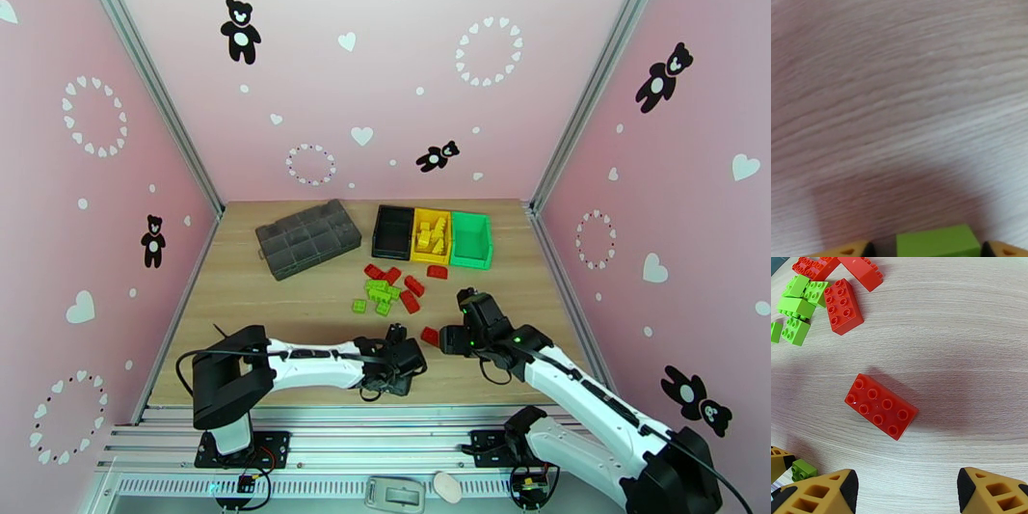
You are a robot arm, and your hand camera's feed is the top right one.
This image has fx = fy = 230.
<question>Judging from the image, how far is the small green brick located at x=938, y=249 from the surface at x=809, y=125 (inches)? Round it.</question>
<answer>Roughly 3 inches.</answer>
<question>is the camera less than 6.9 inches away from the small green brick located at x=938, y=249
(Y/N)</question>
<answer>Y.</answer>
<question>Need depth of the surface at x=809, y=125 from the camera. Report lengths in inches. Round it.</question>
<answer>Roughly 3 inches.</answer>
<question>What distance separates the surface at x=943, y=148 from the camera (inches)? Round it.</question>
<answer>Roughly 3 inches.</answer>
